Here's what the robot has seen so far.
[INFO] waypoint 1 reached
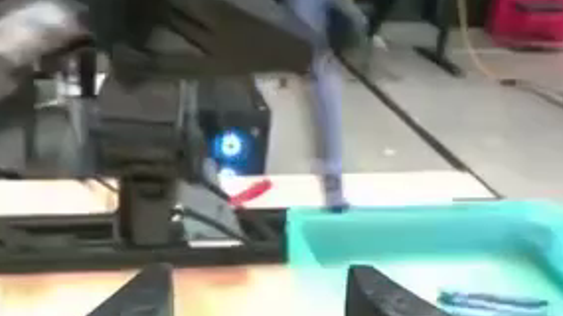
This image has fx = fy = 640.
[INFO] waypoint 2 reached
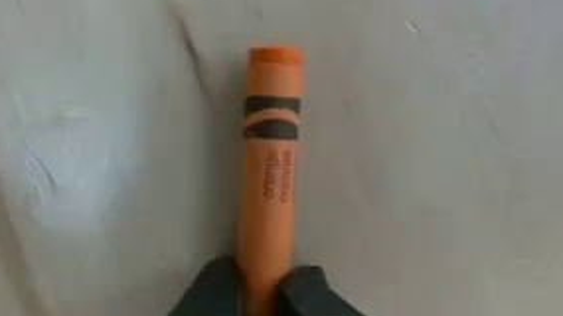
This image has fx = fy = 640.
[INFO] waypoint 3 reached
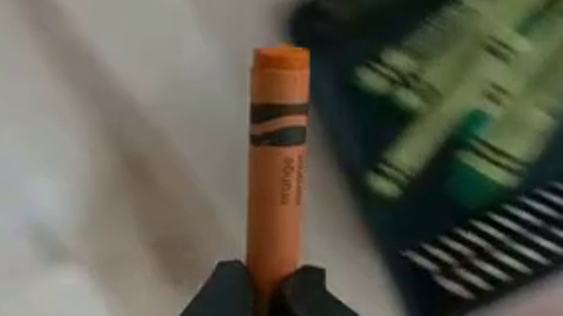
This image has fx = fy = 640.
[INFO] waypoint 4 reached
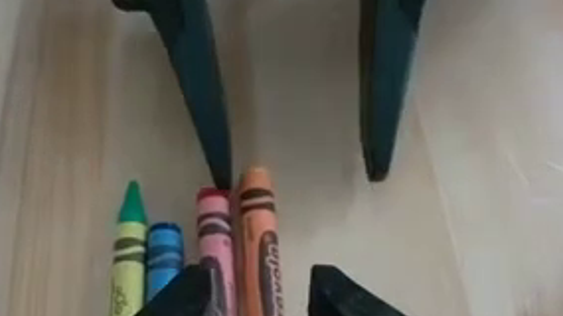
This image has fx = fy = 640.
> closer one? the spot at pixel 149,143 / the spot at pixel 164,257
The spot at pixel 164,257
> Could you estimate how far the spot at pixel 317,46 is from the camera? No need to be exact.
About 0.2 metres
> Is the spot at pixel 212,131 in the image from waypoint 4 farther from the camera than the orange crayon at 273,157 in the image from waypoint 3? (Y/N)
Y
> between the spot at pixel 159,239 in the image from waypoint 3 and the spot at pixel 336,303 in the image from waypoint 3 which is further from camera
The spot at pixel 159,239 in the image from waypoint 3
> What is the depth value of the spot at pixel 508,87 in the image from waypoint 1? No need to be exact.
About 4.3 metres
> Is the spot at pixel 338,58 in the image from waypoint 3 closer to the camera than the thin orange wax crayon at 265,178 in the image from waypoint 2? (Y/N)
N
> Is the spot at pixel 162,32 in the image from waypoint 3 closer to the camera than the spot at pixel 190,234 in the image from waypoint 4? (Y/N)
N
